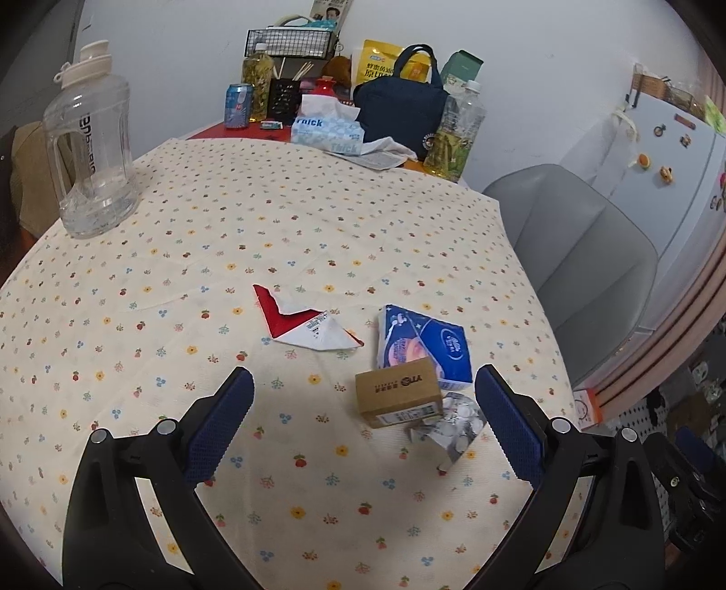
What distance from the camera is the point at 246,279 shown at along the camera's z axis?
0.726 feet

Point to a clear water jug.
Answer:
(93,150)

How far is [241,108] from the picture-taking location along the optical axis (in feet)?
1.645

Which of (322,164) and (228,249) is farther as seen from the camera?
(322,164)

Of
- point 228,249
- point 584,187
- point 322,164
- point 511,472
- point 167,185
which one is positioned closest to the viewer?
point 511,472

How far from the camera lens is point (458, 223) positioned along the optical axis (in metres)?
0.401

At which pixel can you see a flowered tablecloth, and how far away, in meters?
[282,227], 0.284 meters

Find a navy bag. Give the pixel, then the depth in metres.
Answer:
(402, 116), 0.528 metres

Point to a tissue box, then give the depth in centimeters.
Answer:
[328,132], 45.9 centimeters

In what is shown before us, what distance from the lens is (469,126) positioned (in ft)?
1.511

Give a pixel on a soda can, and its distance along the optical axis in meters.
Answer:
(238, 105), 0.494 meters

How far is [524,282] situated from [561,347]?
275 mm

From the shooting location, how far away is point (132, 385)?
0.130 metres

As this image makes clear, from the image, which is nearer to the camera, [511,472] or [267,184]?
[511,472]

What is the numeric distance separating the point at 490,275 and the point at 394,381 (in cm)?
23.2

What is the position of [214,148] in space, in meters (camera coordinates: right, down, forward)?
(-0.279, -0.269, 0.423)

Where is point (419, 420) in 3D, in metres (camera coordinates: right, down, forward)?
(0.034, 0.078, 0.153)

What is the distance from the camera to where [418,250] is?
31.5 centimetres

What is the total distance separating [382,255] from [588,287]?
0.485m

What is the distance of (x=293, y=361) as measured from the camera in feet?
0.596

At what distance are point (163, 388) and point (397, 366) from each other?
0.494ft

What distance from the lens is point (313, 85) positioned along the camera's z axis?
26.08 inches
